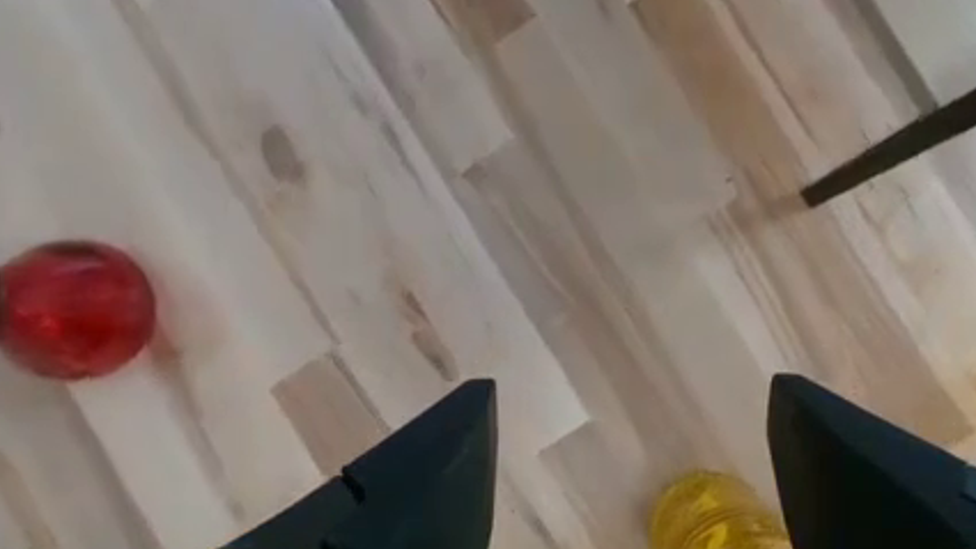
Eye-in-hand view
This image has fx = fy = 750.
How far forward along the gripper's axis does the red vase at 63,306 sit relative to the gripper's fingertips? I need it in centimeters. Just the number.
20.5
For alignment with the red vase at 63,306, would you move the gripper left or right?
left
